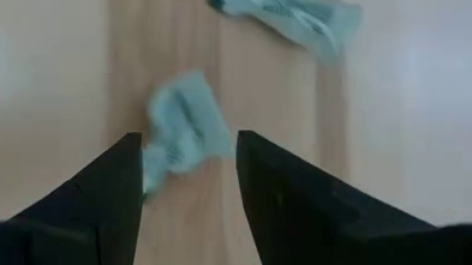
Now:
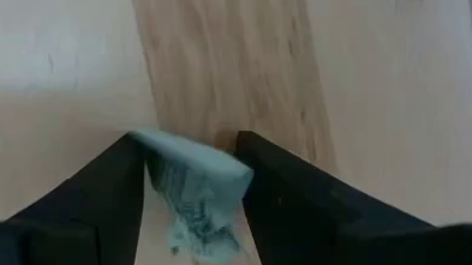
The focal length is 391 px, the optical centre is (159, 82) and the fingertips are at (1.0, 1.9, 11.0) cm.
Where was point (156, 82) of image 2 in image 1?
[113, 86]
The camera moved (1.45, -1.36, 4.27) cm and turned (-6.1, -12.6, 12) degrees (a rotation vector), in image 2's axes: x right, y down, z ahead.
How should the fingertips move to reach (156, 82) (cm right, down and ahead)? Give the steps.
In image 1: (113, 86)
Lens distortion: small
With the camera's turn undone = (113, 86) rotated by (6.1, 12.6, -12) degrees = (196, 45)
Disparity in x = 196 - 156 = 40 px
Pixels from centre = 196 - 159 = 37 px
Depth = (focal length * move right - pixels from centre * move ahead) / disparity = (391 * 1.45 - 37 * 4.27) / 40 = (566.95 - 157.99) / 40 = 408.96 / 40 = 10.2 cm
Right of the camera = (x - centre x) * depth / focal length = (156 - 159) * 10.2 / 391 = -0.1 cm
Down from the camera = (y - centre y) * depth / focal length = (82 - 82) * 10.2 / 391 = 0.0 cm
Offset = (right, down, depth) - fingertips = (-0.1, 0.0, 10.2) - (1.0, 1.9, 11.0) = (-1.1, -1.9, -0.8) cm
Between the fingers? no
